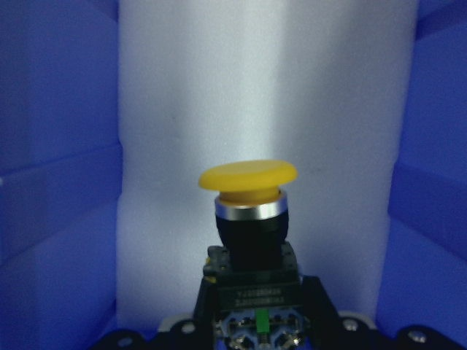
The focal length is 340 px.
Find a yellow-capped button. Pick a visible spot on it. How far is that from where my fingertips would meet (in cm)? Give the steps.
Where the fingertips would meet: at (259, 297), depth ≈ 16.0 cm
Yellow-capped button: at (250, 181), depth ≈ 13.4 cm
Ahead = object depth - fingertip depth = 13.4 - 16.0 = -2.6 cm
Right of the fingertips ≈ -0.6 cm
Down from the fingertips ≈ -5.5 cm
Total distance = √(ahead² + right² + down²) = √((-2.6)² + (-0.6)² + (-5.5)²) = 6.1 cm
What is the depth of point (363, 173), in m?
0.210
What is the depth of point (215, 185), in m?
0.138
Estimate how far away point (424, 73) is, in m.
0.185
